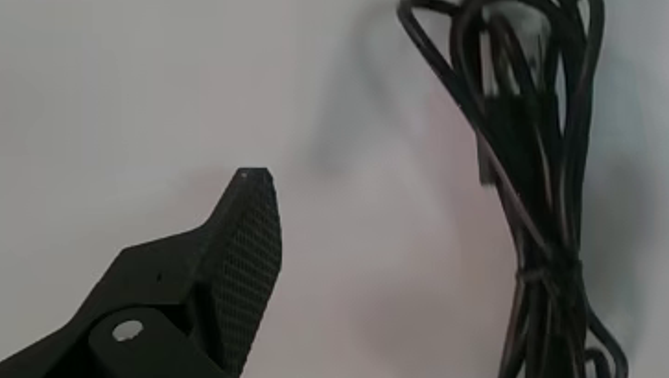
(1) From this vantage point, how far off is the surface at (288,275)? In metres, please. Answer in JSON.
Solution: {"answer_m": 0.181}
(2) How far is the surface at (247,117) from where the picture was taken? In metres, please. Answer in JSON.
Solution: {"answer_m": 0.177}
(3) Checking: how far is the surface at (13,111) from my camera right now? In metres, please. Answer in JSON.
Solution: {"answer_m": 0.173}
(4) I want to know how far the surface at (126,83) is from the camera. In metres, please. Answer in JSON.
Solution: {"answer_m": 0.174}
